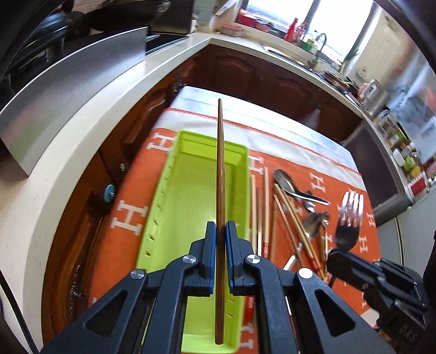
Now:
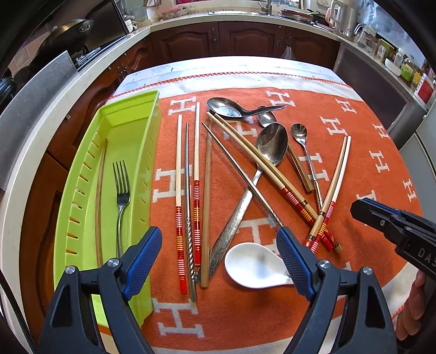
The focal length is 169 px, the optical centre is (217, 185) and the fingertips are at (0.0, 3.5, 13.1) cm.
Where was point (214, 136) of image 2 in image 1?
[279, 208]
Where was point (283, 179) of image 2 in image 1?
[313, 252]
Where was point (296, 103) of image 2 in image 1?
[326, 190]
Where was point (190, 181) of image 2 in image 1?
[261, 242]
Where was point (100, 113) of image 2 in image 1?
[179, 137]
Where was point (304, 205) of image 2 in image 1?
[320, 269]
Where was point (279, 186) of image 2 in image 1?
[309, 256]
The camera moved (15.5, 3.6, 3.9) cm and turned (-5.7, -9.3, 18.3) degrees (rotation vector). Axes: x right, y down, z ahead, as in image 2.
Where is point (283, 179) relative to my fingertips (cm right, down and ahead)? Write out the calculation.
Match in image 1: (313, 252)
Lens distortion: too large to triangulate
Depth ≈ 17.6 cm
Right of the camera ≈ 7.4 cm
Down from the camera ≈ -0.7 cm
Offset = (right, down, depth) - fingertips = (7.4, -0.7, 17.6) - (0.0, 3.5, 13.1) = (7.4, -4.2, 4.5) cm
Is that point where the fingertips would close? no
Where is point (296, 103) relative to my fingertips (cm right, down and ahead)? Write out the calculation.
Match in image 1: (326, 190)
Lens distortion: too large to triangulate
Depth ≈ 25.3 cm
Right of the camera ≈ 14.2 cm
Down from the camera ≈ -14.8 cm
Offset = (right, down, depth) - fingertips = (14.2, -14.8, 25.3) - (0.0, 3.5, 13.1) = (14.2, -18.3, 12.2) cm
Is that point where the fingertips would close? no
